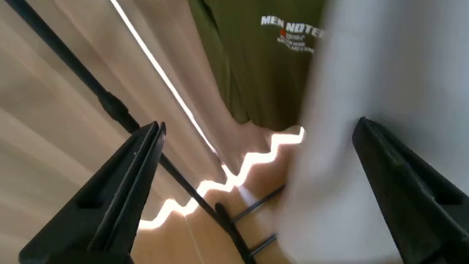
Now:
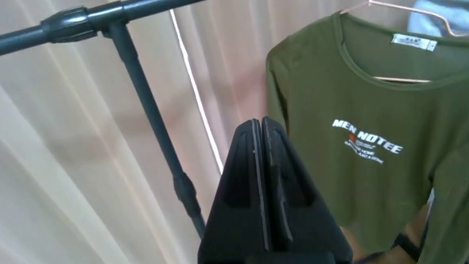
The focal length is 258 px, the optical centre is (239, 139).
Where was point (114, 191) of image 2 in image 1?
[72, 129]
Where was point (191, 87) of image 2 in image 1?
[112, 7]
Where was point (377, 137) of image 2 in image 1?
[304, 25]
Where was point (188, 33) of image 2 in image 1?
out of view
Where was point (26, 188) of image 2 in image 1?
out of view
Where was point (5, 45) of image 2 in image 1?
out of view
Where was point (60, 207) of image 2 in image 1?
[22, 153]
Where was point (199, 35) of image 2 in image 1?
out of view
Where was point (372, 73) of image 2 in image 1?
out of view
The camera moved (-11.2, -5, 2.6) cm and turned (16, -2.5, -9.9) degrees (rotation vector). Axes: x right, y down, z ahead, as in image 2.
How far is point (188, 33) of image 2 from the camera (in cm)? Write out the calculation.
Same point in image 1: out of view, so can't triangulate
Estimated depth ≈ 61.3 cm
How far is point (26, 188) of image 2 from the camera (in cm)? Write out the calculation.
Same point in image 1: out of view, so can't triangulate
Estimated depth ≈ 67.4 cm
